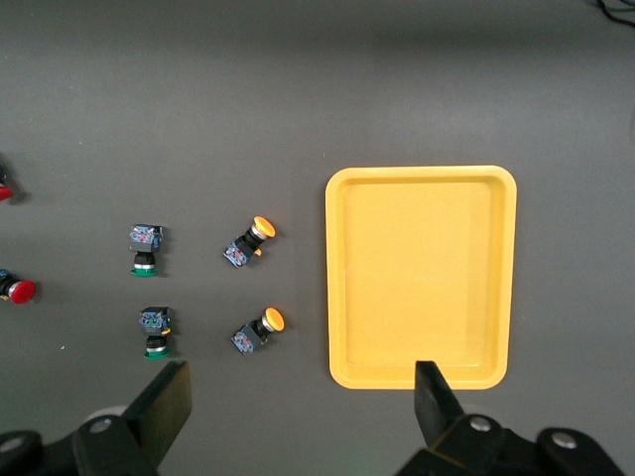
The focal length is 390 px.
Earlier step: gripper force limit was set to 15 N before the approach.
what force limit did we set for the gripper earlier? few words 15 N force limit
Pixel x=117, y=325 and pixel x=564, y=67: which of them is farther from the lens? Pixel x=117, y=325.
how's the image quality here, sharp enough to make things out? It's reasonably sharp and evenly lit, with soft shadows and some slightly dim areas.
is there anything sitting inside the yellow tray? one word No
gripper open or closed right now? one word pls Open
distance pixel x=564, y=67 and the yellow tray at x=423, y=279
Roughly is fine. 35 cm.
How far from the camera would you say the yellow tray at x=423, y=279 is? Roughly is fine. 58 cm.
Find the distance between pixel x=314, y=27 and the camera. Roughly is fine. 54 cm.
